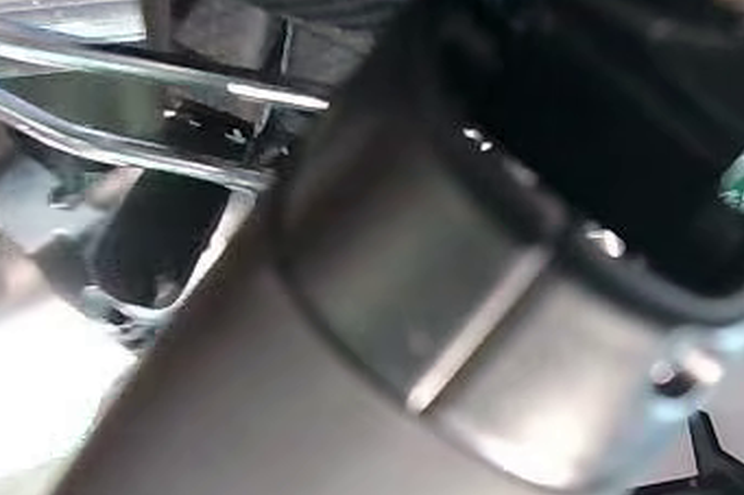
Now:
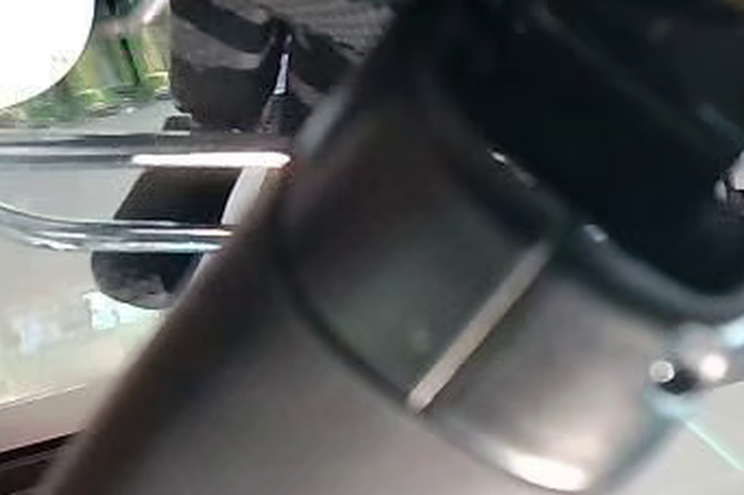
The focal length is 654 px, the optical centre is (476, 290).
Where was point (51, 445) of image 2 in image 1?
out of view
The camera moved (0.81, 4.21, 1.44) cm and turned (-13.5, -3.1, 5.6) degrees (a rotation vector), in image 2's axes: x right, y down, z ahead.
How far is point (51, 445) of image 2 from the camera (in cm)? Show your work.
Same point in image 1: out of view, so can't triangulate
Estimated depth ≈ 61.9 cm
